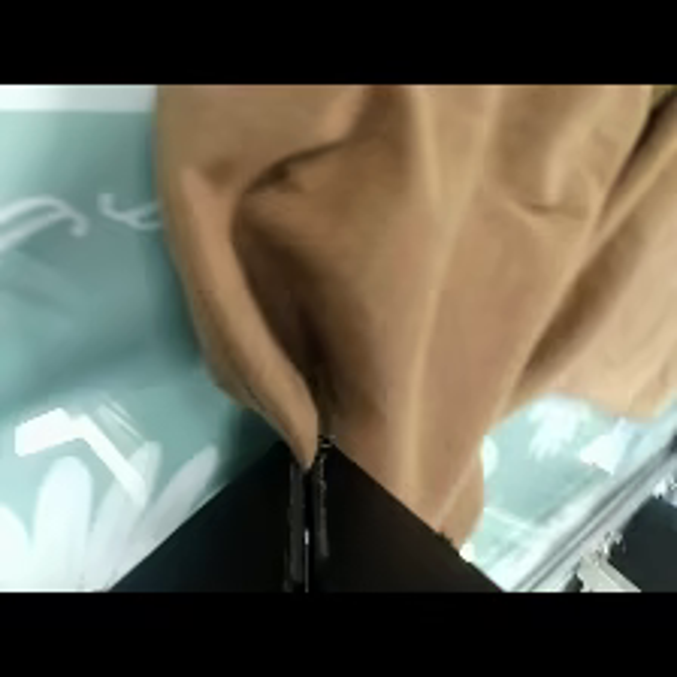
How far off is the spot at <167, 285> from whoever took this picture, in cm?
About 16.6 cm.
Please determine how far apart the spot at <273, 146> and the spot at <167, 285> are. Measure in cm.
About 3.9 cm.
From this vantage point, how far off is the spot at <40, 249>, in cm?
About 14.0 cm.
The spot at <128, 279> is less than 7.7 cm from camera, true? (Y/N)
N.
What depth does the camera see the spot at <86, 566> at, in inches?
About 7.1 in.
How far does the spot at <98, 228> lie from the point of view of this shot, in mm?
About 147 mm.
